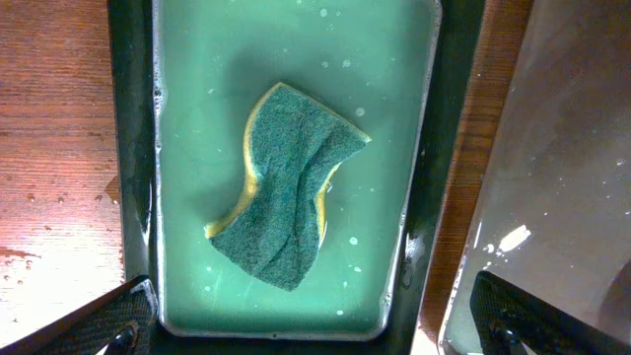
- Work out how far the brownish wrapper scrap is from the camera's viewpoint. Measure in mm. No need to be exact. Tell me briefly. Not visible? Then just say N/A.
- N/A
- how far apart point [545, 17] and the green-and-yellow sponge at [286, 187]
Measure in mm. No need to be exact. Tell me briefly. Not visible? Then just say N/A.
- Roughly 205 millimetres in a straight line.
